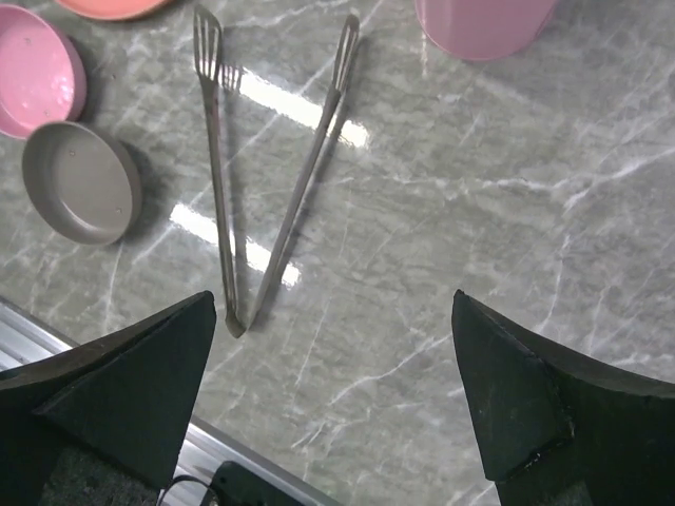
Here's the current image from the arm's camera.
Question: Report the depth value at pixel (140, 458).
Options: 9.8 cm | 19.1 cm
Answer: 9.8 cm

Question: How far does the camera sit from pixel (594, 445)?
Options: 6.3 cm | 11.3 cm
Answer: 6.3 cm

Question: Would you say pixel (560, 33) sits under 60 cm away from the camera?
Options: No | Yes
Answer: Yes

